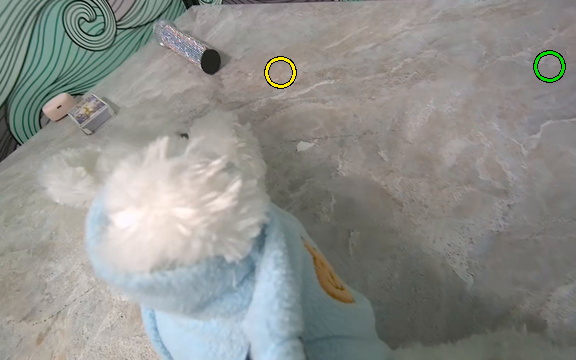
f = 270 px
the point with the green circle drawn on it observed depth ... 0.28 m
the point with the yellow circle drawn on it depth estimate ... 0.41 m
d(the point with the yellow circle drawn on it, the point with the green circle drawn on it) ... 0.30 m
